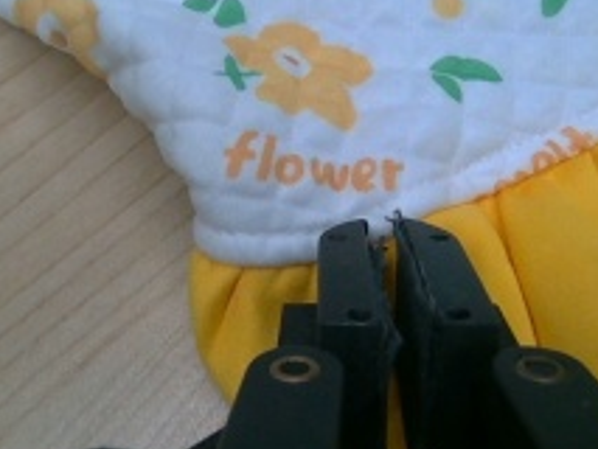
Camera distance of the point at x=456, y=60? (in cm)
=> approximately 10.6cm
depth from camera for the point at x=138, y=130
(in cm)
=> approximately 13.4cm
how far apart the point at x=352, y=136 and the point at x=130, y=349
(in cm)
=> approximately 5.7cm
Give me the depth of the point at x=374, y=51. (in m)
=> approximately 0.108m
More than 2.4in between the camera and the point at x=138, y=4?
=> yes
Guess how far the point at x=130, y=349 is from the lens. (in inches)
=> approximately 4.5in
